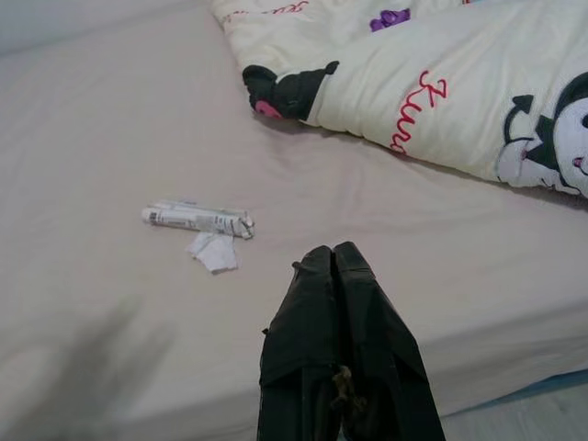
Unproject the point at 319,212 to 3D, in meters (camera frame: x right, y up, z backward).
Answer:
(0.026, 0.004, -0.408)

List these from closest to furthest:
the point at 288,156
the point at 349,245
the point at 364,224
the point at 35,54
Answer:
the point at 349,245
the point at 364,224
the point at 288,156
the point at 35,54

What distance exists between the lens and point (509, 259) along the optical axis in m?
0.339

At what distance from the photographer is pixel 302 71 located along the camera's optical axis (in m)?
0.441

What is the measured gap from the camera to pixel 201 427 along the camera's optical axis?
343 millimetres

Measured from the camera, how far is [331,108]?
430 millimetres

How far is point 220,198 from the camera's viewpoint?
44.5cm

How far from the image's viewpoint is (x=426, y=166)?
413mm

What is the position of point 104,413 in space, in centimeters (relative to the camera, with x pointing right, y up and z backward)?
(-17.2, -17.8, -33.2)

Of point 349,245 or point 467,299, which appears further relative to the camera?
point 467,299

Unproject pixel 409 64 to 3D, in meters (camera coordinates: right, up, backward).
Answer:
(0.122, 0.162, -0.398)

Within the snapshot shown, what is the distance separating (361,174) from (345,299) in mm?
364

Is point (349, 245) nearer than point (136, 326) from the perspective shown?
Yes

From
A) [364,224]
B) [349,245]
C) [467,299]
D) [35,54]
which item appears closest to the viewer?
[349,245]

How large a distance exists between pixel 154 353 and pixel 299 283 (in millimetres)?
322

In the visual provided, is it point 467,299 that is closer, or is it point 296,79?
point 467,299

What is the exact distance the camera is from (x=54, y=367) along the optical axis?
14.24 inches

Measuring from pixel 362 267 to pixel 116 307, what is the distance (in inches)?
14.62

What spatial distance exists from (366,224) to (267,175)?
0.138 m

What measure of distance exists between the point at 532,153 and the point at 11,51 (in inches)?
42.40

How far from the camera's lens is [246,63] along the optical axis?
521 millimetres

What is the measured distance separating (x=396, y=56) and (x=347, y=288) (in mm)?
392

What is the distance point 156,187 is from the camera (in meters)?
0.477
